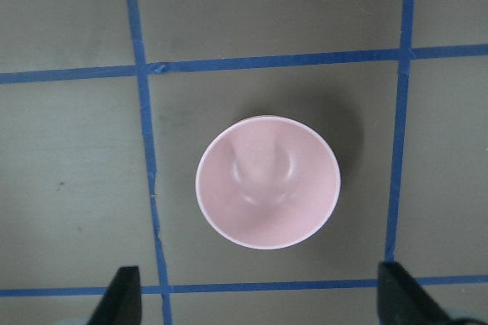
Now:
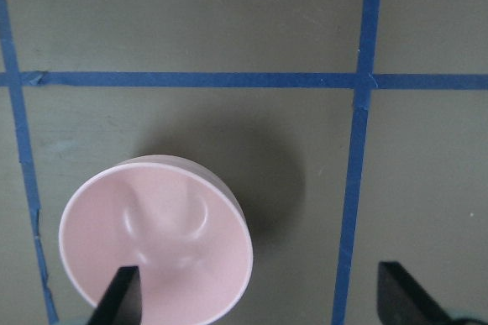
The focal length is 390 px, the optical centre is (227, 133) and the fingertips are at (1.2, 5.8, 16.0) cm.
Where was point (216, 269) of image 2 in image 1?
[306, 200]
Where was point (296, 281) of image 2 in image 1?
[358, 213]
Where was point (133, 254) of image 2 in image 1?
[241, 196]
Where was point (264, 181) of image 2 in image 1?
[332, 135]
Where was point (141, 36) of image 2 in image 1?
[241, 31]
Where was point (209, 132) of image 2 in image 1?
[290, 100]
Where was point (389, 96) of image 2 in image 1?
[424, 64]
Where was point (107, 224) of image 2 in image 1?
[222, 174]
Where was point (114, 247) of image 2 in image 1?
[228, 191]
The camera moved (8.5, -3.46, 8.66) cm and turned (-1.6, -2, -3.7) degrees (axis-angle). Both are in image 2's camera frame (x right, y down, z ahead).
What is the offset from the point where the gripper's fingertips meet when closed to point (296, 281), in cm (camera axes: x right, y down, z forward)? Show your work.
Match in image 1: (358, 213)
Lens distortion: small
With the camera's turn undone = (358, 213) rotated by (1.6, 2, 3.7) degrees = (367, 211)
Disparity in x = 367 − 296 = 71 px
Pixels from centre = 367 − 227 = 140 px
Depth = (focal length × move right − pixels from centre × move ahead) ÷ disparity = (390 × 8.5 − 140 × 8.66) ÷ 71 = (3315 − 1212.4) ÷ 71 = 2102.6 ÷ 71 = 29.6 cm
Right of the camera = (x − centre x) × depth ÷ focal length = (296 − 227) × 29.6 ÷ 390 = 5.2 cm
Down from the camera = (y − centre y) × depth ÷ focal length = (281 − 133) × 29.6 ÷ 390 = 11.2 cm
Offset = (right, down, depth) − fingertips = (5.2, 11.2, 29.6) − (1.2, 5.8, 16.0) = (4.0, 5.4, 13.6) cm
Between the fingers? no
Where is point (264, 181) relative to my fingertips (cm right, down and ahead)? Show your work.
Match in image 1: (332, 135)
Lens distortion: small
With the camera's turn undone = (332, 135) rotated by (1.6, 2, 3.7) degrees = (347, 131)
Disparity in x = 347 − 264 = 83 px
Pixels from centre = 347 − 227 = 120 px
Depth = (focal length × move right − pixels from centre × move ahead) ÷ disparity = (390 × 8.5 − 120 × 8.66) ÷ 83 = (3315 − 1039.2) ÷ 83 = 2275.8 ÷ 83 = 27.4 cm
Right of the camera = (x − centre x) × depth ÷ focal length = (264 − 227) × 27.4 ÷ 390 = 2.6 cm
Down from the camera = (y − centre y) × depth ÷ focal length = (181 − 133) × 27.4 ÷ 390 = 3.4 cm
Offset = (right, down, depth) − fingertips = (2.6, 3.4, 27.4) − (1.2, 5.8, 16.0) = (1.4, -2.4, 11.4) cm
Between the fingers? no
